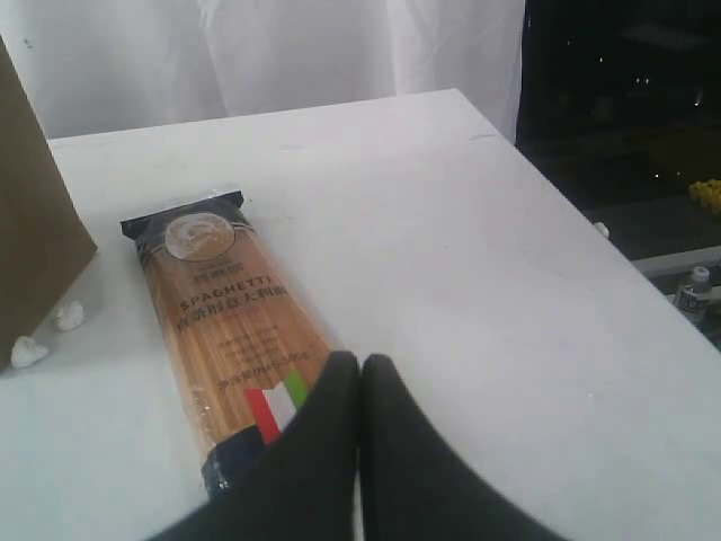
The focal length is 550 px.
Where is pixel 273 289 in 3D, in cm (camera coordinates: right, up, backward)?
(-5.7, -2.8, -36.8)

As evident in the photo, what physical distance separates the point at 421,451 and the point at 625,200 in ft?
6.84

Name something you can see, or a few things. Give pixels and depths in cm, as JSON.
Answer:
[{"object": "brown paper bag", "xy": [34, 225], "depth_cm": 38.9}, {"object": "long spaghetti packet", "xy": [228, 321], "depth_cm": 34.1}]

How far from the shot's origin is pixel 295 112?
27.62 inches

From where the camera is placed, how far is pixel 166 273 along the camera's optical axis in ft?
1.28

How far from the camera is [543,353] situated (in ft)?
1.12

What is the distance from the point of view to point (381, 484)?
0.07m

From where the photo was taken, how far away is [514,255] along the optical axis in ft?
1.40

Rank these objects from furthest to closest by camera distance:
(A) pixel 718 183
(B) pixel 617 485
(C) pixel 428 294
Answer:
(A) pixel 718 183
(C) pixel 428 294
(B) pixel 617 485

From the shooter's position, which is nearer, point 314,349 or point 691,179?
point 314,349

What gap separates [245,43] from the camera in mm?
750

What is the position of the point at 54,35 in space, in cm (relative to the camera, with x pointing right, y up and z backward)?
(-37.4, 26.0, -68.8)

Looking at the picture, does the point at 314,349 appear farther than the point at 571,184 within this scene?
No

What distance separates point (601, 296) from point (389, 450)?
342mm

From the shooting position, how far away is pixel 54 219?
0.41 meters

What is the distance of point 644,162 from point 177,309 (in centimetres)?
219.4

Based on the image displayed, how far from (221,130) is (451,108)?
278 mm

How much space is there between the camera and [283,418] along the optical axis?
282 millimetres
